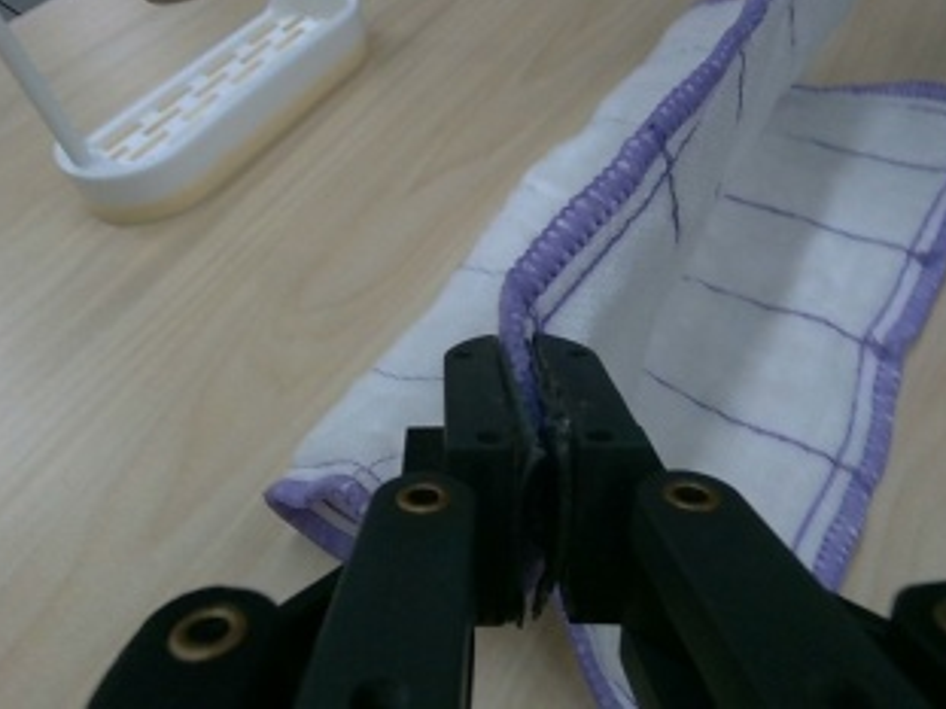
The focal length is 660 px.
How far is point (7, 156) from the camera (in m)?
0.314
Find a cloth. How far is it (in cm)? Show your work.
Location: (719, 241)
Edge pixels: (510, 198), (867, 497)
Apparent size = sqrt((867 - 510)^2 + (497 - 198)^2) = 466 px
True size: about 14.8 cm
Distance from the camera = focal length * true size / apparent size = 660 * 14.8 / 466 = 21.0 cm
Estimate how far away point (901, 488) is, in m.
0.170
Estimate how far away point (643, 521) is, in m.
0.067
